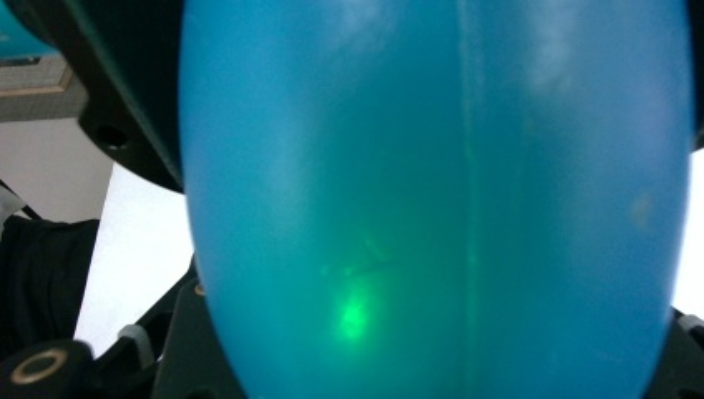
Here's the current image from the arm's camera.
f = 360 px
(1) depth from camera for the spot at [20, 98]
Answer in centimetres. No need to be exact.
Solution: 137cm
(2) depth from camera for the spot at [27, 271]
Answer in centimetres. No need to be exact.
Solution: 37cm
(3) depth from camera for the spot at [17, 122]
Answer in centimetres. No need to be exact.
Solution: 132cm
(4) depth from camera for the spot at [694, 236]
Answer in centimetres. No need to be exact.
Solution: 24cm
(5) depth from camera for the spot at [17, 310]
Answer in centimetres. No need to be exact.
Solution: 34cm
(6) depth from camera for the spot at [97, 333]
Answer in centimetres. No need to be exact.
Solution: 22cm
